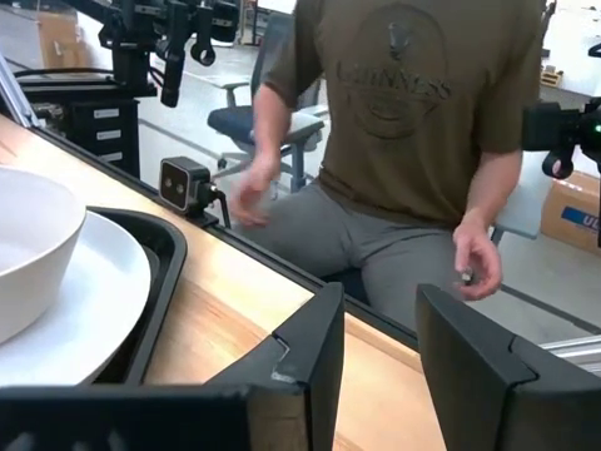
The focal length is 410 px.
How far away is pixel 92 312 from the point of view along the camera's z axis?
0.278 metres

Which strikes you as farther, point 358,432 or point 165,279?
point 165,279

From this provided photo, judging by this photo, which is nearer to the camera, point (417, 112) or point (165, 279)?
point (165, 279)

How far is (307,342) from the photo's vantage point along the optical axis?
7.1 cm

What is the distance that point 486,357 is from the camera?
0.205 ft

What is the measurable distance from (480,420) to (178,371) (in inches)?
9.42

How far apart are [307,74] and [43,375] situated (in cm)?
67.0

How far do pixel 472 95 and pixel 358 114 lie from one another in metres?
0.185

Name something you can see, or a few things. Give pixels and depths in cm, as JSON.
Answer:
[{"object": "person", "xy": [416, 113], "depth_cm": 63.2}]

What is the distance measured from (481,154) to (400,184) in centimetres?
15.1

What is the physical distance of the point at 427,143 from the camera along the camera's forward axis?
65.3cm

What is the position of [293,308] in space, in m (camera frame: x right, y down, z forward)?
(-0.005, 0.068, 0.335)

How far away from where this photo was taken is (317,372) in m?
0.064

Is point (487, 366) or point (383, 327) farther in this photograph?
point (383, 327)

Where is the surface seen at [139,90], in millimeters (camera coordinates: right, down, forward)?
(-310, -262, 825)

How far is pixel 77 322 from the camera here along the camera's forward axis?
0.885 feet

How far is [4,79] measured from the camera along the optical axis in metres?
0.611

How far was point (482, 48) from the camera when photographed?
56.2 centimetres
